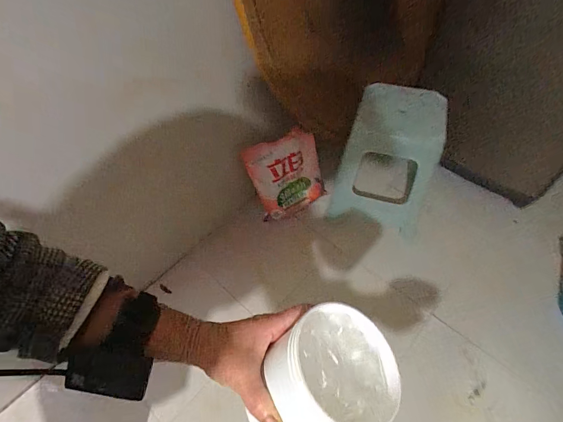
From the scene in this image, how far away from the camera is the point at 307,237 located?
128.9 cm

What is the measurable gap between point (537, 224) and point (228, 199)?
1214mm

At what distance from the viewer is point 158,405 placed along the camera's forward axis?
927mm

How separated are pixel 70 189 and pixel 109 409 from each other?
698 millimetres

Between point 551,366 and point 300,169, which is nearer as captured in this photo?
point 551,366

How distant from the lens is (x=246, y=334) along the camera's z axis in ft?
1.12

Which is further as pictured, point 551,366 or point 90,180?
point 90,180

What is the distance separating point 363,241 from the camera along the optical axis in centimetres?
122.3

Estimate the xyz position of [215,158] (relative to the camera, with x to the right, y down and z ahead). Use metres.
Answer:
(-0.246, -0.194, 1.214)

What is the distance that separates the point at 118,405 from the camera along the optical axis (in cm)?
91.4

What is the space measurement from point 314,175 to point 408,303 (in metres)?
0.60

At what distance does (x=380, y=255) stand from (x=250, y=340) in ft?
3.07

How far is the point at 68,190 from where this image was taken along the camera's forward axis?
43.85 inches

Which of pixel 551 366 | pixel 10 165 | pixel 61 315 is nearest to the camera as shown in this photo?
pixel 61 315

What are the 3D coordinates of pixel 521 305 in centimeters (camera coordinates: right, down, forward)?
(74.5, 29.2, 101.5)

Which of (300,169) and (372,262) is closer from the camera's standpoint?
(372,262)

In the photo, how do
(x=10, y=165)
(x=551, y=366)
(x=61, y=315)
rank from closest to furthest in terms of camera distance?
(x=61, y=315), (x=551, y=366), (x=10, y=165)

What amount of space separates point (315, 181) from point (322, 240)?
0.26 m

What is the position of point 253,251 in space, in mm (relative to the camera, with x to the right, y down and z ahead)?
(-111, 162, 1305)

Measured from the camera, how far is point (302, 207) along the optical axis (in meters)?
1.33

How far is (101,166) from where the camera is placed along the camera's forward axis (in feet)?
3.74

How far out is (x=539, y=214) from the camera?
50.65 inches

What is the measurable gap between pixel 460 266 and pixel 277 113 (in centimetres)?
80.1
